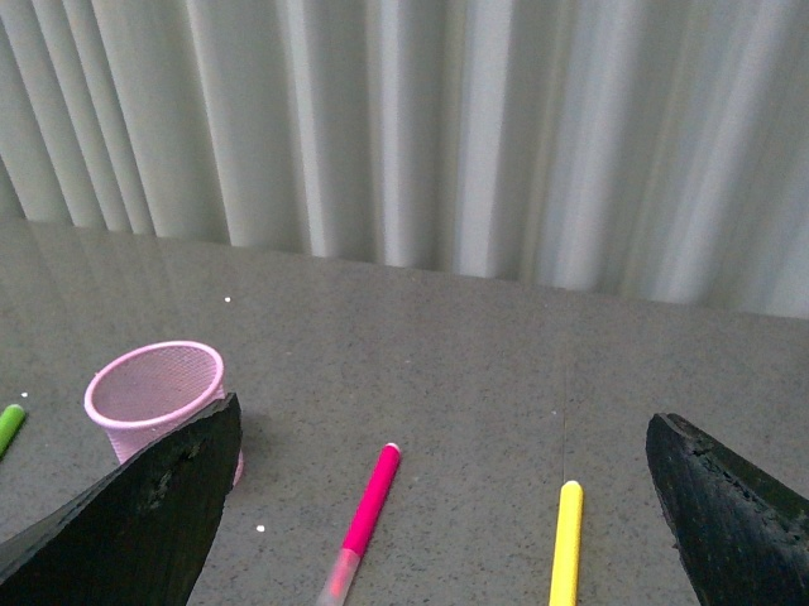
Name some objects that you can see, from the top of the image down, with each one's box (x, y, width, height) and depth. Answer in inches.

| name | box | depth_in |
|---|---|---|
| gray curtain | [0, 0, 809, 317] | 22.4 |
| pink cup | [85, 341, 140, 122] | 15.1 |
| green marker | [0, 404, 25, 54] | 17.3 |
| pink marker | [316, 443, 85, 163] | 13.1 |
| yellow marker | [550, 481, 34, 125] | 12.3 |

